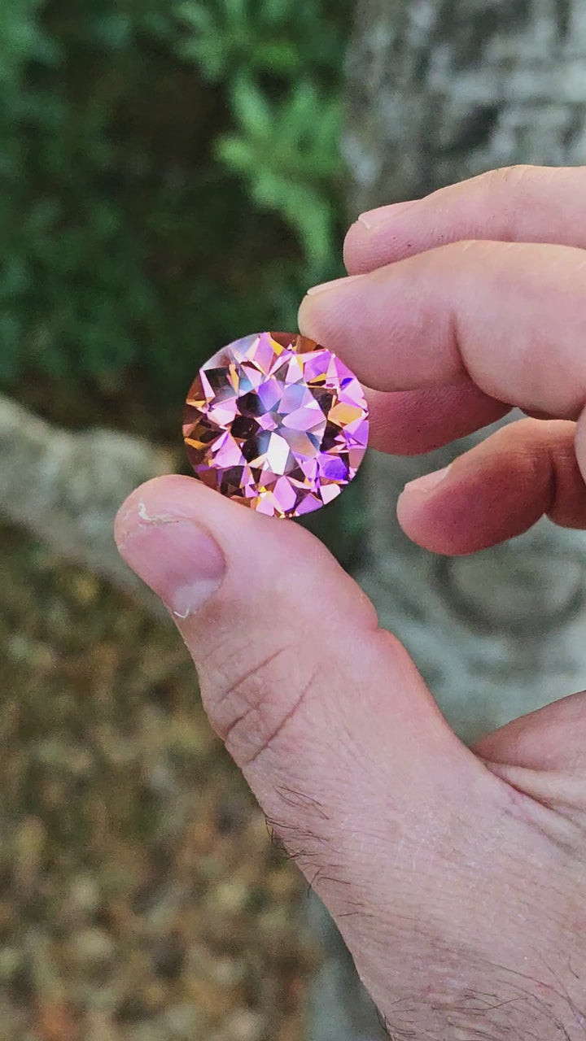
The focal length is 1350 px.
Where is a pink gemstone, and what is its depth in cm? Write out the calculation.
Location: (275, 424)
Edge pixels: (198, 378), (356, 469)
Size in pixels = √((356 - 198)² + (469 - 378)²) = 182 px
True size ≈ 2.3 cm
Distance from the camera = focal length × true size / size in pixels = 1350 × 2.3 / 182 = 17.1 cm
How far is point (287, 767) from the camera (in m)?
0.167
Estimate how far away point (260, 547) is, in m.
0.164
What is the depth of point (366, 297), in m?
0.178
